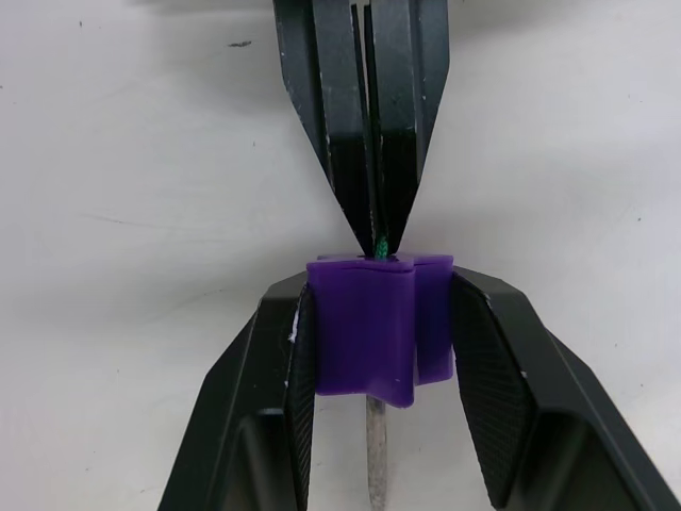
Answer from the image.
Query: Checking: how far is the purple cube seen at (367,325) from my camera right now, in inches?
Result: I'd say 3.3 in.
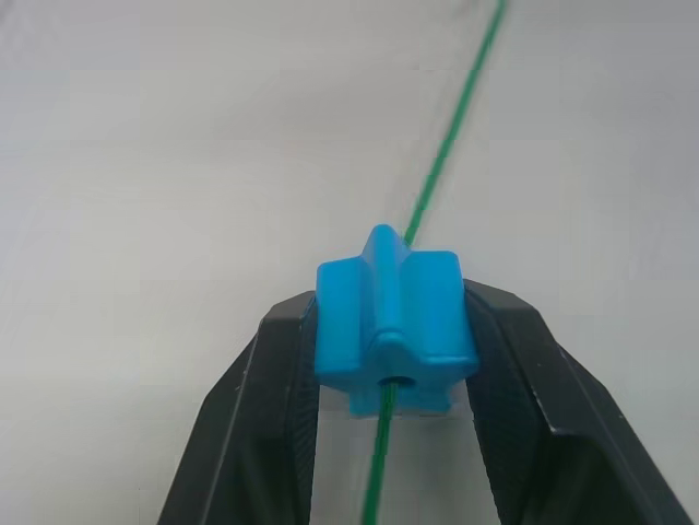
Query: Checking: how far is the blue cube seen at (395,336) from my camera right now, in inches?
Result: I'd say 2.9 in.
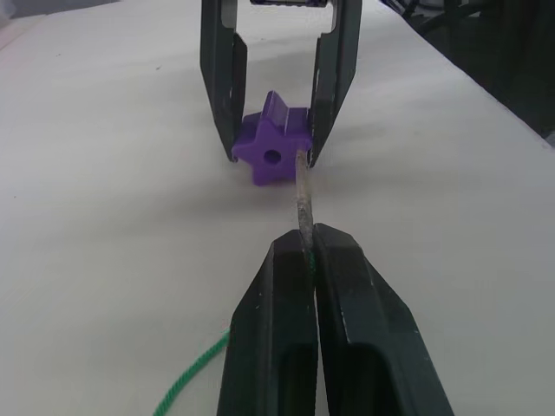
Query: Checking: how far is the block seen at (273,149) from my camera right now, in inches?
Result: I'd say 5.6 in.
